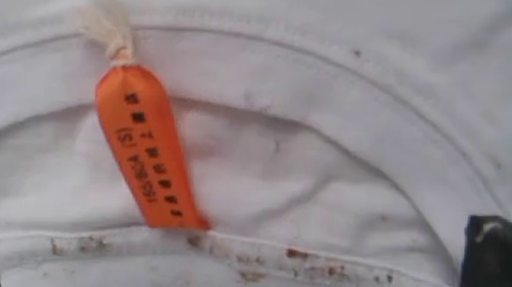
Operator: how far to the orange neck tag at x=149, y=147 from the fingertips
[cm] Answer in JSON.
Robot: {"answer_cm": 3.3}
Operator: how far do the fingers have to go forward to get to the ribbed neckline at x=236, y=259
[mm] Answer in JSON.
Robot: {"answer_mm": 35}
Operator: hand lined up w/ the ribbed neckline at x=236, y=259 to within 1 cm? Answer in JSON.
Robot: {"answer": false}
